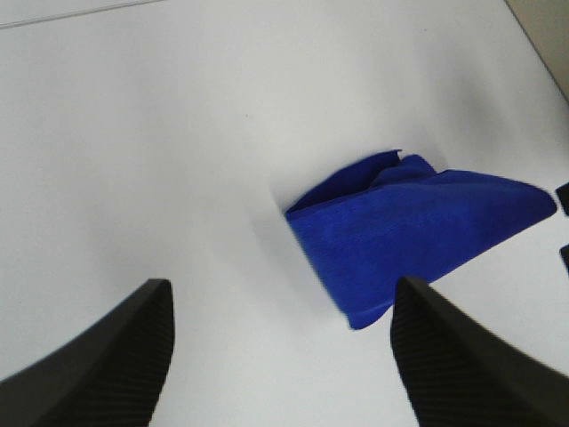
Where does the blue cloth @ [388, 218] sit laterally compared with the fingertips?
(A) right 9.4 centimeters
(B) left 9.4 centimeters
A
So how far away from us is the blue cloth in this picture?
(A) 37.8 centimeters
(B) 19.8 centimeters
A
